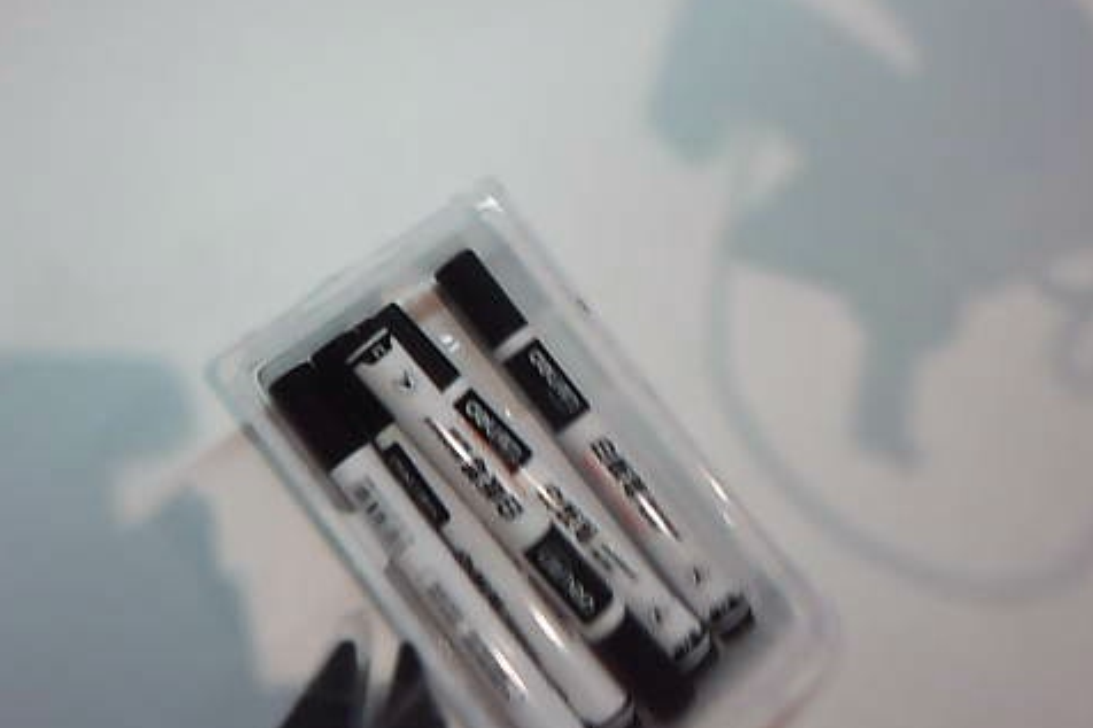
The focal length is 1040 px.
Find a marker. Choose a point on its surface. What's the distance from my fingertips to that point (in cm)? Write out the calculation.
Where the fingertips would meet: pixel (372, 687), depth ≈ 9.5 cm
Marker: pixel (471, 290), depth ≈ 32.4 cm
Ahead = object depth − fingertip depth = 32.4 − 9.5 = 22.9 cm
Right of the fingertips ≈ 0.9 cm
Down from the fingertips ≈ -3.1 cm
Total distance = √(ahead² + right² + down²) = √(22.9² + 0.9² + (-3.1)²) = 23.1 cm
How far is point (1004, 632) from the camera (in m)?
0.341
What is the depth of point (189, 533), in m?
0.301
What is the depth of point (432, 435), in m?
0.303
